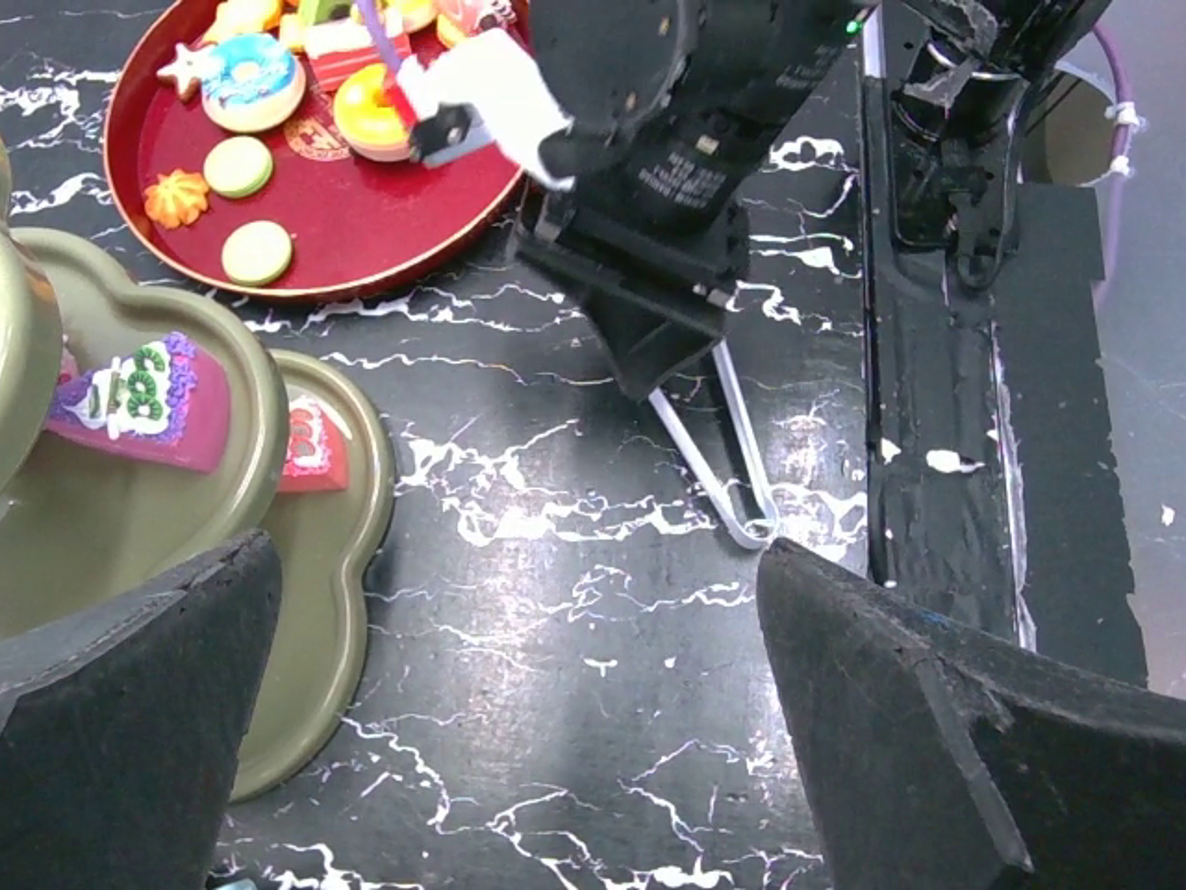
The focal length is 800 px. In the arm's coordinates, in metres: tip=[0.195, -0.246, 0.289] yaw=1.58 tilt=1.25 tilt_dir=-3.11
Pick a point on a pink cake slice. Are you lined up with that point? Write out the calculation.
Pink cake slice: pixel (141, 408)
Going straight down, the gripper lands at: (570, 683)
Error right in the picture ≈ -0.150 m
Error up in the picture ≈ 0.083 m
Picture right, in the arm's axes = (cos(yaw), sin(yaw)) = (cos(1.58), sin(1.58)) = (-0.009, 1.000)
Picture up, in the arm's axes = (-sin(yaw), cos(yaw)) = (-1.000, -0.009)
Move = error right × picture right + error up × picture up = -0.150 × (-0.009, 1.000) + 0.083 × (-1.000, -0.009) = (-0.082, -0.151) m
Goal = tip + move = (0.195, -0.246) + (-0.082, -0.151) = (0.113, -0.397) m
Distance to move = √((-0.082)² + (-0.151)²) = 0.172 m
Lined up (within 0.02 m)? 0.172 ≥ 0.02, so no
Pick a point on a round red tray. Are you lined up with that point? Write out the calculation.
Round red tray: pixel (377, 217)
Going straight down, the gripper lands at: (570, 683)
Error right in the picture ≈ -0.117 m
Error up in the picture ≈ 0.285 m
Picture right, in the arm's axes = (cos(yaw), sin(yaw)) = (cos(1.58), sin(1.58)) = (-0.009, 1.000)
Picture up, in the arm's axes = (-sin(yaw), cos(yaw)) = (-1.000, -0.009)
Move = error right × picture right + error up × picture up = -0.117 × (-0.009, 1.000) + 0.285 × (-1.000, -0.009) = (-0.284, -0.120) m
Goal = tip + move = (0.195, -0.246) + (-0.284, -0.120) = (-0.089, -0.366) m
Distance to move = √((-0.284)² + (-0.120)²) = 0.308 m
Lined up (within 0.02 m)? 0.308 ≥ 0.02, so no
